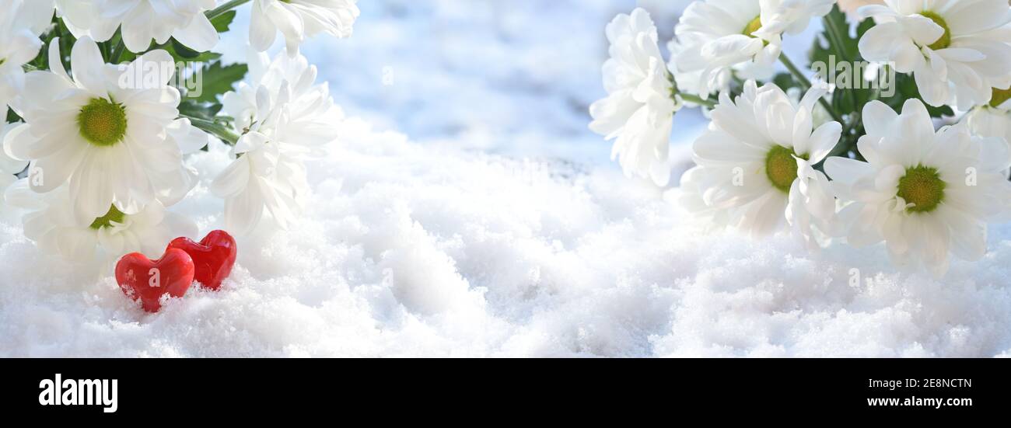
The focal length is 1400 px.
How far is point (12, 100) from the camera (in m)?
0.36
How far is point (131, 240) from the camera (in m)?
0.39
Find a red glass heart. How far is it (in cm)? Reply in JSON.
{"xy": [155, 276], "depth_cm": 38.7}
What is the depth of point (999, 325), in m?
0.39
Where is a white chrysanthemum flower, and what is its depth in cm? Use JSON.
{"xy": [274, 141], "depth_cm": 39.0}
